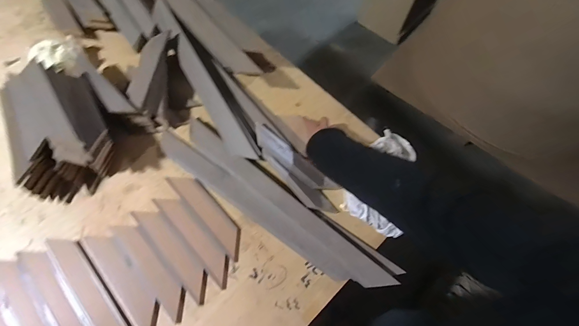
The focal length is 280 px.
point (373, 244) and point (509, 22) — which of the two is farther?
point (509, 22)

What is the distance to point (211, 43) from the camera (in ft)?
2.183

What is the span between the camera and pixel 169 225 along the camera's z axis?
54.6 centimetres

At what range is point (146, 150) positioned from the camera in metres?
0.620

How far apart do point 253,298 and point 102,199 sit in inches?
14.29

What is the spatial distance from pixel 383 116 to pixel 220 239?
52.46 inches

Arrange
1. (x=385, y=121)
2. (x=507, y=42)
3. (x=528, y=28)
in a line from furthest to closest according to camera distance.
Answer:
(x=385, y=121) → (x=507, y=42) → (x=528, y=28)

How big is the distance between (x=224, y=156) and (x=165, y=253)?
21.4 cm

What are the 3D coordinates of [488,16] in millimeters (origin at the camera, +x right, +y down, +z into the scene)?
(791, -584, 1121)

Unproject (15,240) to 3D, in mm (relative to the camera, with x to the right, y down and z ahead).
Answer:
(-516, 146, 530)

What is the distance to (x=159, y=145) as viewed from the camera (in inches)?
24.57

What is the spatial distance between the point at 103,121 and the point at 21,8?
54.9cm

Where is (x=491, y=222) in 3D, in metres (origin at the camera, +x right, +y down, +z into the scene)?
(1.187, 0.349, 1.655)

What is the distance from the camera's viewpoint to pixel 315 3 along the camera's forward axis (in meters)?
2.182

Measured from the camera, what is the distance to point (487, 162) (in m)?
1.470

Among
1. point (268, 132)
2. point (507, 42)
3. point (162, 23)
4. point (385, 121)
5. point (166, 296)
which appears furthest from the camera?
point (385, 121)

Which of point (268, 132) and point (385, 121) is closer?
point (268, 132)

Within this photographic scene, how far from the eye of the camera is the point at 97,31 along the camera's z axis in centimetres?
75.0

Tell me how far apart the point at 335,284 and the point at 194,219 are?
29.6 centimetres

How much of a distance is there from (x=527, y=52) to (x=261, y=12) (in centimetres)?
184.4

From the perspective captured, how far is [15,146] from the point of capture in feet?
1.670

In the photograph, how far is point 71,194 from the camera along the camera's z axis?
0.566 metres

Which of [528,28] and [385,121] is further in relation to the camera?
[385,121]
